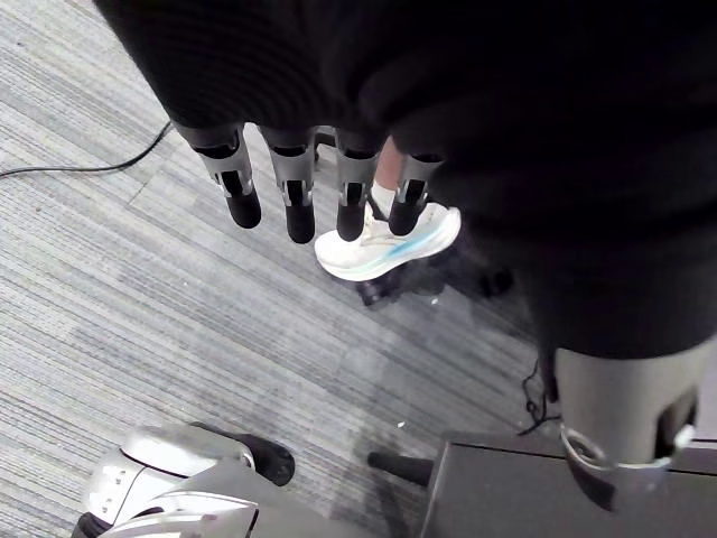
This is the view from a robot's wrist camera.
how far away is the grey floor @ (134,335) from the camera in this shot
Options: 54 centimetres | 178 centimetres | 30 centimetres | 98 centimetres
54 centimetres

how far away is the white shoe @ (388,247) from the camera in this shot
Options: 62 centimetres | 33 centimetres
62 centimetres

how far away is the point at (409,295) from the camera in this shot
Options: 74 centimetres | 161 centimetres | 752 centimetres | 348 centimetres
74 centimetres

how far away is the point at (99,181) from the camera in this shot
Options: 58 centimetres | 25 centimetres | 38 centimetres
58 centimetres

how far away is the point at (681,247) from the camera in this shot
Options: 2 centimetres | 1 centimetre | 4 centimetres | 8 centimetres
4 centimetres

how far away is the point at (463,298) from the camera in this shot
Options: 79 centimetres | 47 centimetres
79 centimetres

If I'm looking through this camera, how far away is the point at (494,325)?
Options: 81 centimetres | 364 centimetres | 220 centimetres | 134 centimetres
81 centimetres

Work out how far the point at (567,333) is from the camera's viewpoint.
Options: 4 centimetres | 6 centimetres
6 centimetres

